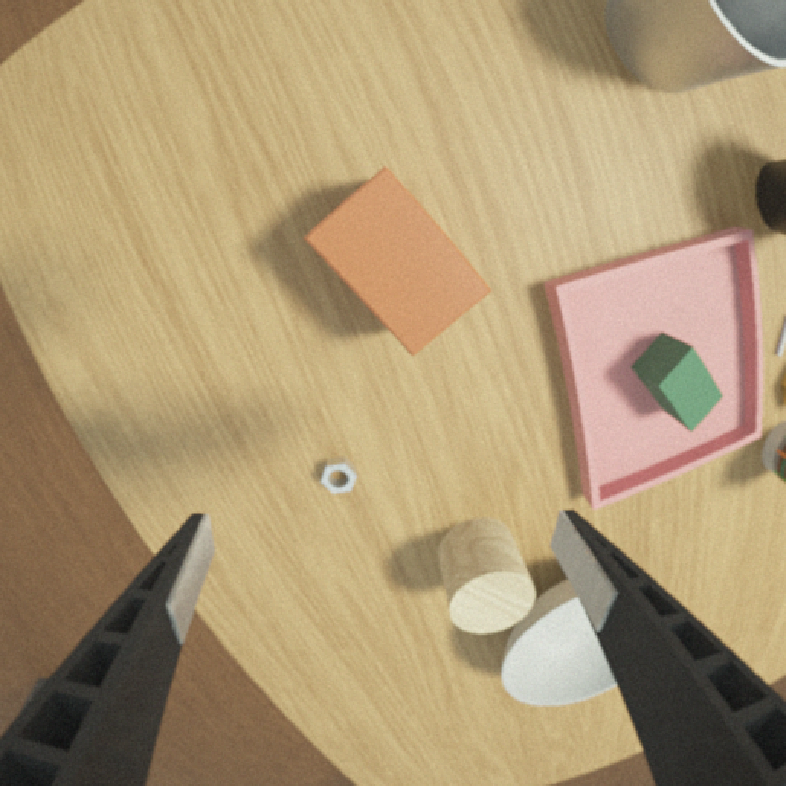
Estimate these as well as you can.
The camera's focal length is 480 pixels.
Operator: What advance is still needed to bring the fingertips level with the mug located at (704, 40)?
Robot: 7.0 cm
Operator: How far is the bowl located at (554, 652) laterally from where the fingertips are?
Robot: right 16.9 cm
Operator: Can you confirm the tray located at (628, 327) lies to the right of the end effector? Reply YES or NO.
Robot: YES
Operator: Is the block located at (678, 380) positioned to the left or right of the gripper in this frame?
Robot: right
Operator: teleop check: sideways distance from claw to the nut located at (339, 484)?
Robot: left 1.6 cm
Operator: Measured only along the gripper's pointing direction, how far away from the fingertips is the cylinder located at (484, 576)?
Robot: 9.5 cm
